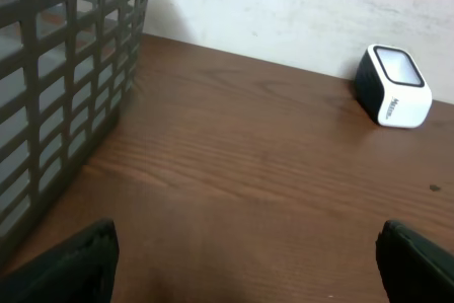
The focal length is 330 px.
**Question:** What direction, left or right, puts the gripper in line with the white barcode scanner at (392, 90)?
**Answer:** right

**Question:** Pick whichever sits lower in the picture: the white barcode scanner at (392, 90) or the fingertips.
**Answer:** the fingertips

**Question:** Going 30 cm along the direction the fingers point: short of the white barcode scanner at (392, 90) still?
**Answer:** yes

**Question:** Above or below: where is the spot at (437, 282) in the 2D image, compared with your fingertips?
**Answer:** below

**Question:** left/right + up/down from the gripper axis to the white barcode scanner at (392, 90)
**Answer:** 21.4 cm to the right and 9.8 cm down

